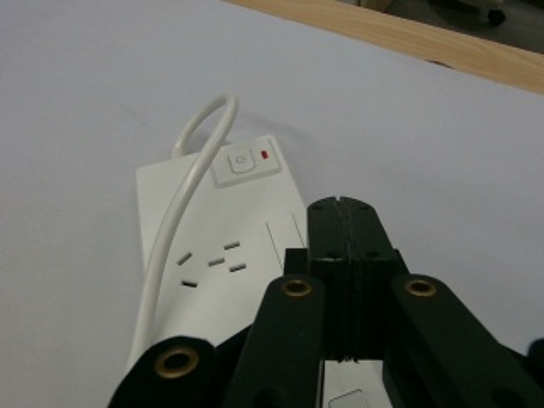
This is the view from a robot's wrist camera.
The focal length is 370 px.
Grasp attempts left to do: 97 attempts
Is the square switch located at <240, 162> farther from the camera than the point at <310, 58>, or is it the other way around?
The point at <310, 58>.
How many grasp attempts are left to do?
97 attempts
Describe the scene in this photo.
A white power strip with a white cable lies on a pale, plain surface. Black gripper fingers reach in from the bottom edge and cover part of the strip. A strip of light wood and a darker area beyond it show at the top right.
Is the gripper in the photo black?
Yes, the gripper is black.
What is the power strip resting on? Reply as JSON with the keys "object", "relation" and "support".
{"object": "white power strip", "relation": "on", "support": "pale flat surface"}
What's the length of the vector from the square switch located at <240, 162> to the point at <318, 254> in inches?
5.5 in.
